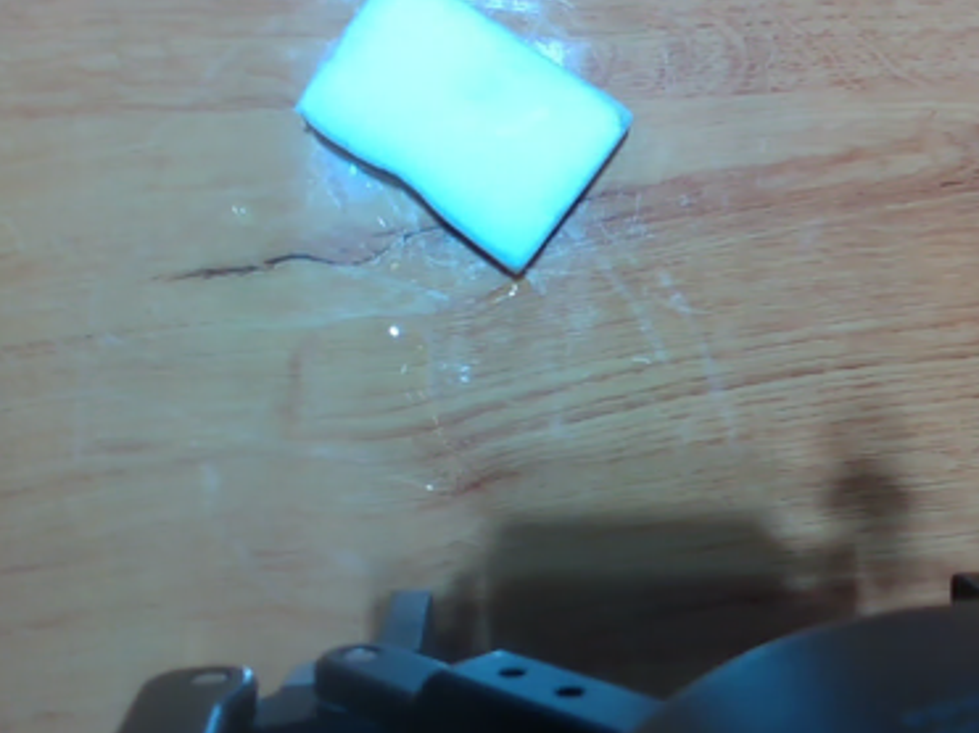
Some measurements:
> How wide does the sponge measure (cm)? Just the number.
6.0
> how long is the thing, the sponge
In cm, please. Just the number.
9.4
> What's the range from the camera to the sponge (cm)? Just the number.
39.8
